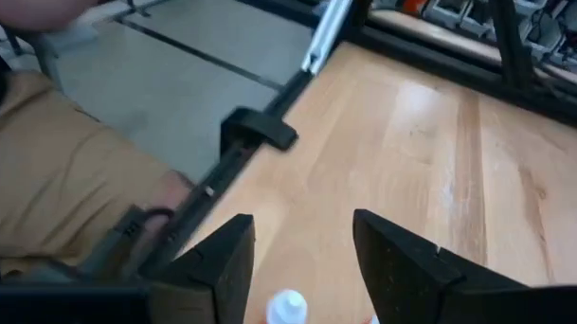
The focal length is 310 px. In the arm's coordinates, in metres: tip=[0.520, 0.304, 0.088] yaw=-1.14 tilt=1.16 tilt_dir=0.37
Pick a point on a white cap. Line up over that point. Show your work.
White cap: pixel (287, 305)
Spot straight below the gripper: (273, 310)
Offset right in the picture ≈ 0.000 m
Offset up in the picture ≈ -0.013 m
Picture right, in the arm's axes = (cos(yaw), sin(yaw)) = (cos(-1.14), sin(-1.14)) = (0.418, -0.909)
Picture up, in the arm's axes = (-sin(yaw), cos(yaw)) = (0.909, 0.418)
Move = offset right · picture right + offset up · picture up = 0.000 · (0.418, -0.909) + (-0.013) · (0.909, 0.418) = (-0.012, -0.005) m
New position = tip + move = (0.520, 0.304) + (-0.012, -0.005) = (0.508, 0.299) m
Length of the move = √((-0.012)² + (-0.005)²) = 0.013 m
Lined up before the move (within 0.02 m)? 0.013 < 0.02, so yes
